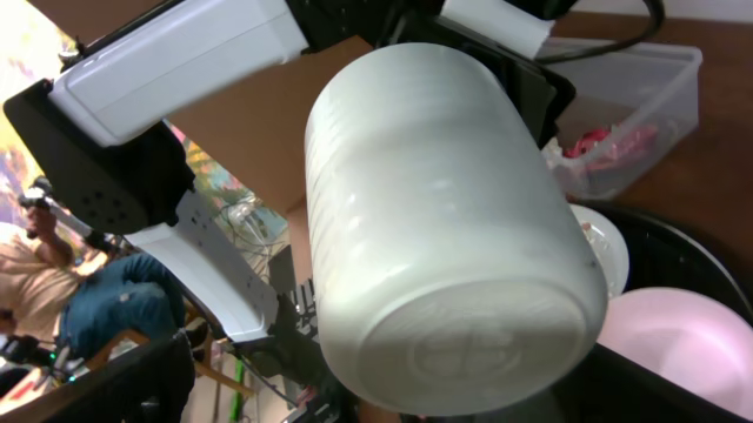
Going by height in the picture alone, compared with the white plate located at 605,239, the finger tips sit lower.
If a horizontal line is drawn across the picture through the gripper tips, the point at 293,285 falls above it.
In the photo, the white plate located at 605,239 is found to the right of the gripper.
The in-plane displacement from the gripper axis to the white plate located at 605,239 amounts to 26.4 centimeters to the right and 13.9 centimeters down.
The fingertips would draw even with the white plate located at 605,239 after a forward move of 31.2 centimeters.
